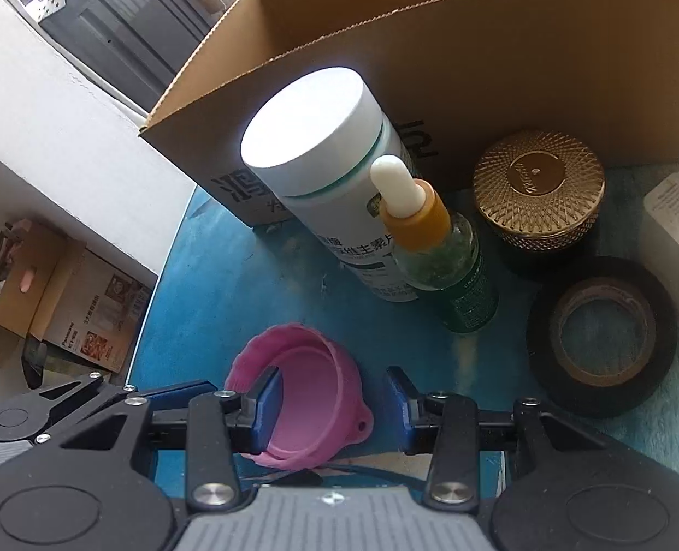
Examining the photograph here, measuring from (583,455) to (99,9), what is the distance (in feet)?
3.885

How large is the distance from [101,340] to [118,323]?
73 millimetres

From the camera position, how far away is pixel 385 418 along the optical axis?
0.563 ft

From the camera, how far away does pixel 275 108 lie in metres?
0.139

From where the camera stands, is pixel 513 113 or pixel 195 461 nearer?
pixel 195 461

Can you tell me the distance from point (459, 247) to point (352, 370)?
0.247 feet

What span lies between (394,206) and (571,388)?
9.2 cm

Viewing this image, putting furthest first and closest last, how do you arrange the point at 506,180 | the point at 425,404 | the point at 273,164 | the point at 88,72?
the point at 88,72, the point at 506,180, the point at 273,164, the point at 425,404

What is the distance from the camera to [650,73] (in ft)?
0.364

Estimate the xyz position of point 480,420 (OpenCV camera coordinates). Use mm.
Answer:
(33, 34, 88)

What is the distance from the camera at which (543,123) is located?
0.153 meters

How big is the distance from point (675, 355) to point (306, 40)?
373mm

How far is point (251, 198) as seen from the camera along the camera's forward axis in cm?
24.8

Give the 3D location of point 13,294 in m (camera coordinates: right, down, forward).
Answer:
(-0.776, 0.044, 0.745)

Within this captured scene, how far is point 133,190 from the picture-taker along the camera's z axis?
0.861m

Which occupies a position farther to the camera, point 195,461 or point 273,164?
point 273,164

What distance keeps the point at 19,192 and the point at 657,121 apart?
103.8 cm

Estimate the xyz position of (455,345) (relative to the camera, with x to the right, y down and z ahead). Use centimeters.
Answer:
(5.1, 3.1, 17.2)

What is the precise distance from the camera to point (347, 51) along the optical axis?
141 millimetres

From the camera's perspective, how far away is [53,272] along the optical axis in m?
0.843

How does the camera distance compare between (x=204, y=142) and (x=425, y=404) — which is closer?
(x=425, y=404)

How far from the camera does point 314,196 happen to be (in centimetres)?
13.2

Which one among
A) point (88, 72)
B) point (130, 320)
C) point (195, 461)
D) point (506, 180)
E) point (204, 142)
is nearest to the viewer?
point (195, 461)
